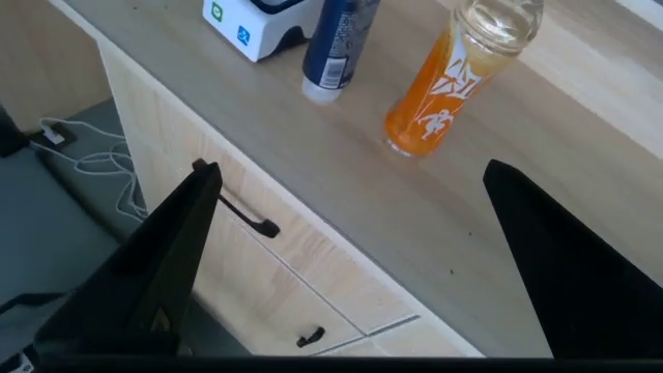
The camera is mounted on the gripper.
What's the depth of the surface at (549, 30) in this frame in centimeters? 53.7
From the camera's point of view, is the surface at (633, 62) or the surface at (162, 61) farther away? surface at (633, 62)
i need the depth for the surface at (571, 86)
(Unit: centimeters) 56.5
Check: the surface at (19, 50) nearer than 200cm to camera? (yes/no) yes
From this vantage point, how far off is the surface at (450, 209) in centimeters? 38.1
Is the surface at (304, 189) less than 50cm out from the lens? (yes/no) yes
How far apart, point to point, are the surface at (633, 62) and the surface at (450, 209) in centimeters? 39.4
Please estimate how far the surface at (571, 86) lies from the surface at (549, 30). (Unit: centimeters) 10.1
